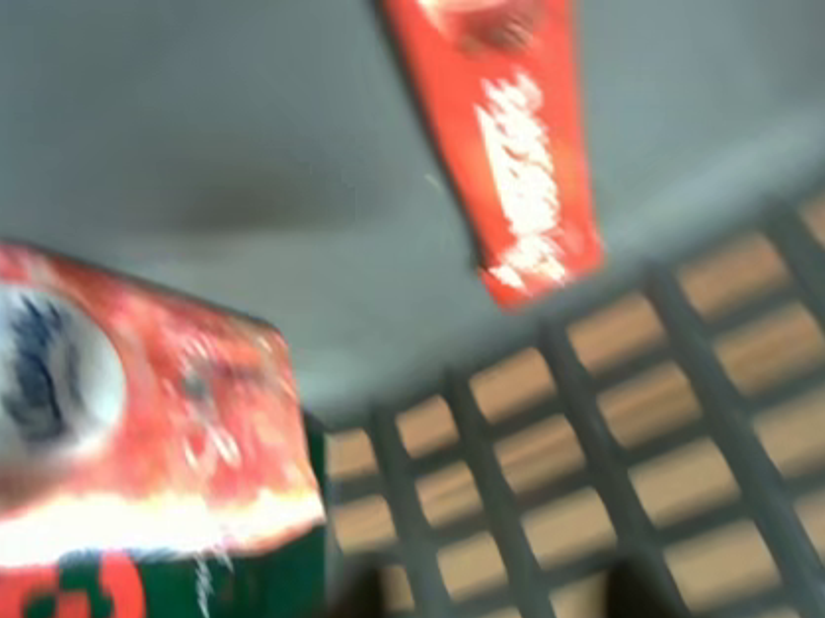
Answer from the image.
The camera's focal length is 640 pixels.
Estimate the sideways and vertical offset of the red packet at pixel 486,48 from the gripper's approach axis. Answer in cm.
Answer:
0.2 centimetres left; 7.2 centimetres up
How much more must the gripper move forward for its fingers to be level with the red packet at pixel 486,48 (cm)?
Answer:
~4.4 centimetres
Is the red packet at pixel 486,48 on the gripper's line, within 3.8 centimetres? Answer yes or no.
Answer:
no
